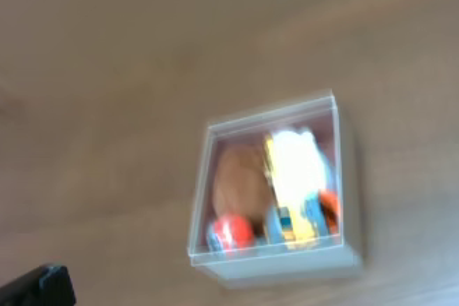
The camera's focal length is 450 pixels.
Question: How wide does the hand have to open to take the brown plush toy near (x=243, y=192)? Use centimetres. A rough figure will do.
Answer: Around 7 centimetres, I'd say.

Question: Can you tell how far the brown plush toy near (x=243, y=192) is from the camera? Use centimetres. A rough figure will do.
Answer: Estimated at 59 centimetres.

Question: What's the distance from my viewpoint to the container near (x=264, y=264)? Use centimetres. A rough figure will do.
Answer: Estimated at 54 centimetres.

